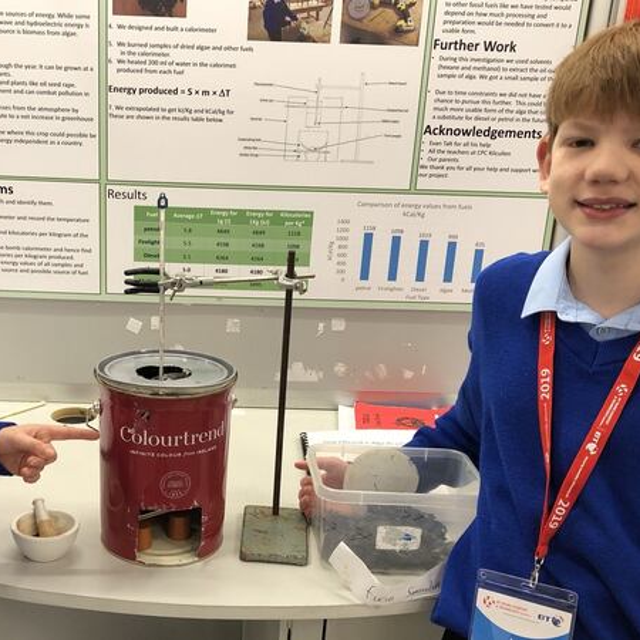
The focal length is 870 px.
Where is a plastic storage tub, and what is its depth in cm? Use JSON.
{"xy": [391, 502], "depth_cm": 114.0}
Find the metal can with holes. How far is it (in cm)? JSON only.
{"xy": [164, 452], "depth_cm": 110.5}
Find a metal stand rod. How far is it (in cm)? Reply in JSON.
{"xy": [282, 390], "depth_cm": 123.8}
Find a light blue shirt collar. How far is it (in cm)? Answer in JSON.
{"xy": [627, 322], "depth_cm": 98.8}
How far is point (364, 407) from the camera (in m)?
1.668
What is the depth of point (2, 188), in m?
1.574
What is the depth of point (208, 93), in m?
1.523
